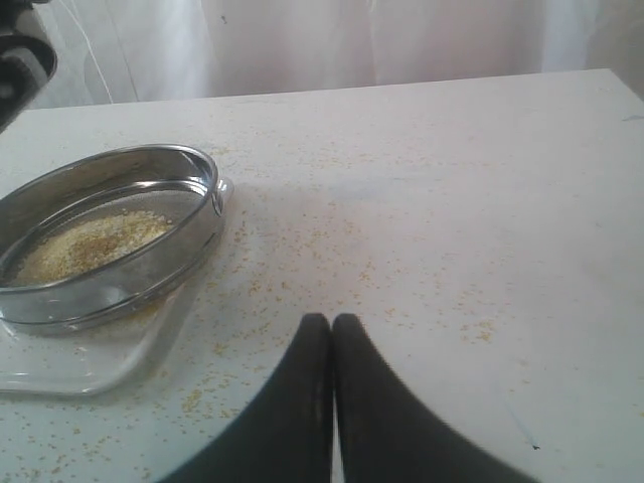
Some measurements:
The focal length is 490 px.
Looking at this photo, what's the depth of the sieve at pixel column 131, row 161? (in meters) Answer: 0.502 metres
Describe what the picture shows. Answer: A round metal sieve-like pan holding golden-brown grains sits on a pale tray at the left of a white table, with loose bits strewn around and a dark pointed gripper at the bottom of the view.
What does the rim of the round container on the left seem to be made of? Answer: Shiny metal, probably steel.
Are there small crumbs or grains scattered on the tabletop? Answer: Yes, small tan bits are scattered across the tabletop.
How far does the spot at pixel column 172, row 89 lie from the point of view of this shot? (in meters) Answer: 0.805 metres
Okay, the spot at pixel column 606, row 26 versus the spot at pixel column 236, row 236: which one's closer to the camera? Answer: The spot at pixel column 236, row 236
